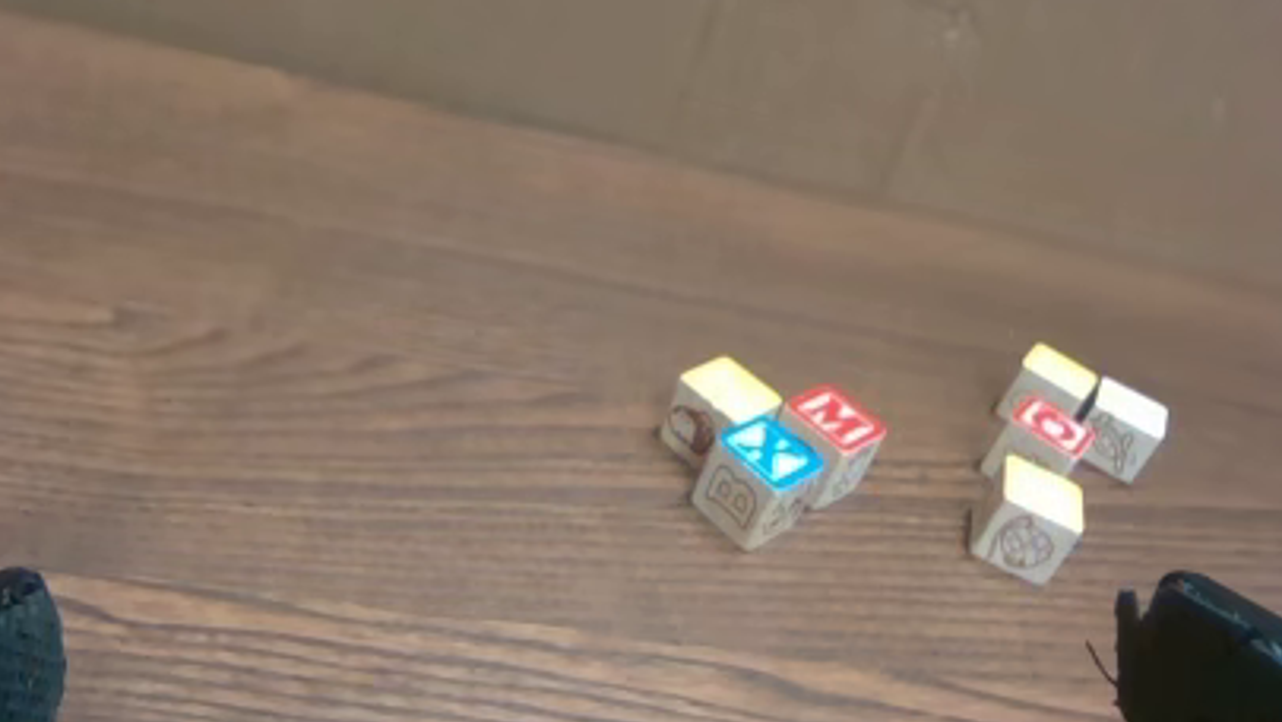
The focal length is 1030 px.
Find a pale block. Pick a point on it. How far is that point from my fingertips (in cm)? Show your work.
Where the fingertips would meet: at (572, 629), depth ~ 9.5 cm
Pale block: at (1030, 511), depth ~ 37.4 cm
Forward = object depth - fingertip depth = 37.4 - 9.5 = 27.9 cm
Right of the fingertips ~ 16.4 cm
Down from the fingertips ~ 5.6 cm
Straight-line distance = sqrt(forward**2 + right**2 + down**2) = sqrt(27.9**2 + 16.4**2 + 5.6**2) = 32.8 cm
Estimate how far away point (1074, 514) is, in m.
0.38
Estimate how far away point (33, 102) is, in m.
0.48
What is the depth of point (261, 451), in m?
0.34
